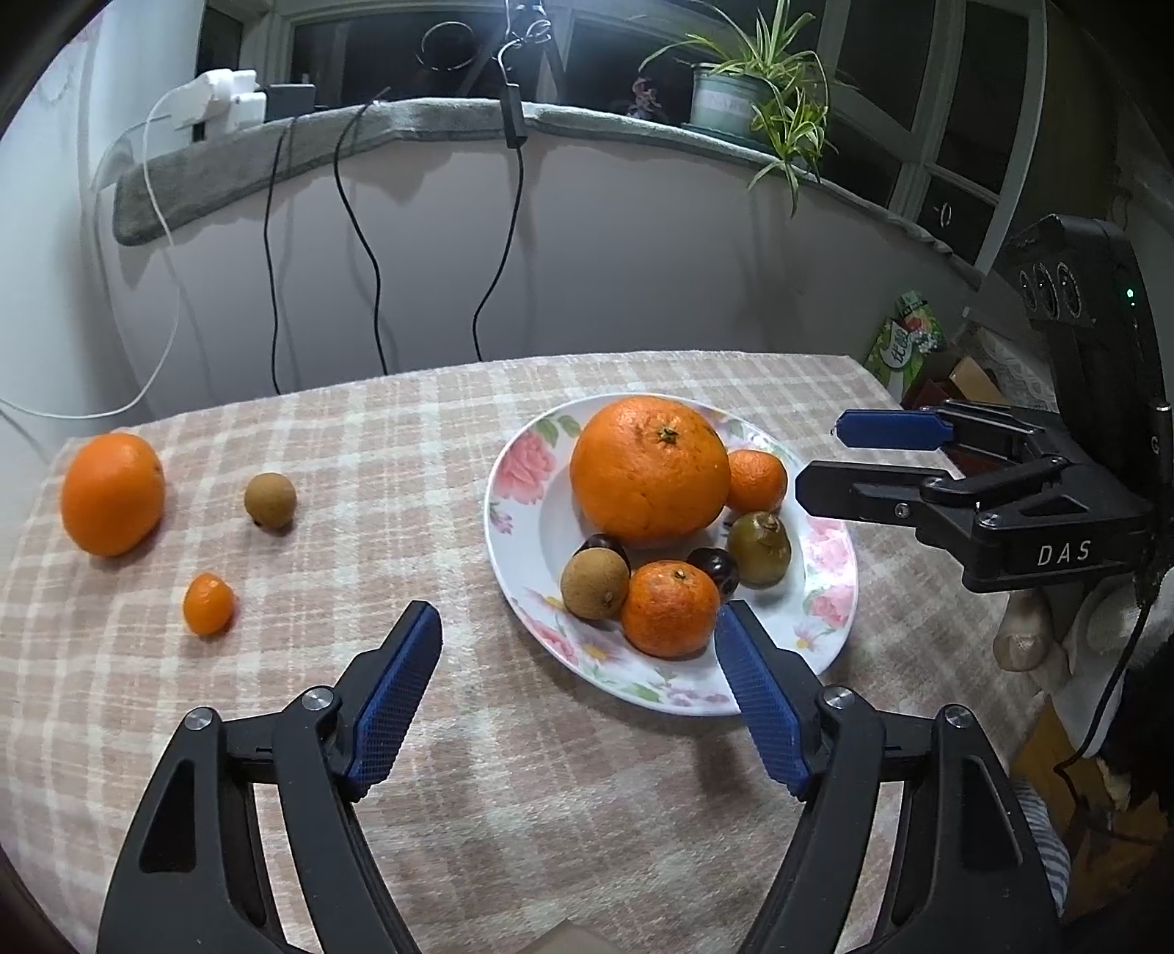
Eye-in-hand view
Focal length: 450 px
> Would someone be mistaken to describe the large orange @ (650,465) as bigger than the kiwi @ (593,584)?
no
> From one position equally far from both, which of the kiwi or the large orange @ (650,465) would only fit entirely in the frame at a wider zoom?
the large orange
